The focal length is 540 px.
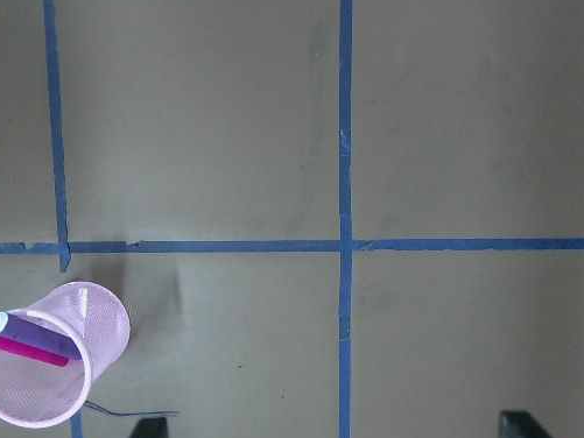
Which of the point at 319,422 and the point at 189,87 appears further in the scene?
the point at 319,422

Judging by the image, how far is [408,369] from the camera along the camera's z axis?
0.478 metres

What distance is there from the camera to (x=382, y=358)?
1.568 feet

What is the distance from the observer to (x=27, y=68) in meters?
0.455

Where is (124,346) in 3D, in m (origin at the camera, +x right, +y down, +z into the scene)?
(-0.148, 0.112, 0.475)

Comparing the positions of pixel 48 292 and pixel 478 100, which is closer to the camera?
pixel 478 100

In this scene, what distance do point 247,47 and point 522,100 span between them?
0.229 meters

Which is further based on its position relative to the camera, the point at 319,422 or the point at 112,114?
the point at 319,422

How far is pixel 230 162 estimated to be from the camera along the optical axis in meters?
0.460

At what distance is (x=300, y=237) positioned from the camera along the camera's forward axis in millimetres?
466

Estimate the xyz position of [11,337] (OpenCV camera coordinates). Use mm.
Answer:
(-194, 82, 372)

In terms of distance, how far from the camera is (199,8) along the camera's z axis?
444 mm

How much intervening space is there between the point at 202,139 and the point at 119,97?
0.077 metres

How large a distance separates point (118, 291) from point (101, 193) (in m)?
0.087

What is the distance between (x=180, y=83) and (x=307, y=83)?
105 millimetres

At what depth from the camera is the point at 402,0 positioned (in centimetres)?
43.8

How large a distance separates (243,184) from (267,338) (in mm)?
138

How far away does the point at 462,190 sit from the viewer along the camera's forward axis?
45.6 cm

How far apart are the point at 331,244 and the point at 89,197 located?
0.213 m

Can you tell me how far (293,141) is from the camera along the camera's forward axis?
455 mm

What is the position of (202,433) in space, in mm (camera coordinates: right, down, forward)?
(-82, 197, 493)
